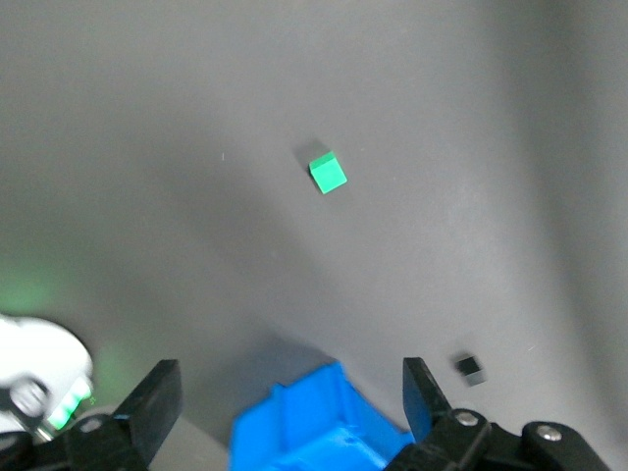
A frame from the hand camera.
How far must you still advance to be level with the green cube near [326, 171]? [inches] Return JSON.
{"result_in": 13.2}

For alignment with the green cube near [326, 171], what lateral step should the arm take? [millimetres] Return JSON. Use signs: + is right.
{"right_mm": 22}

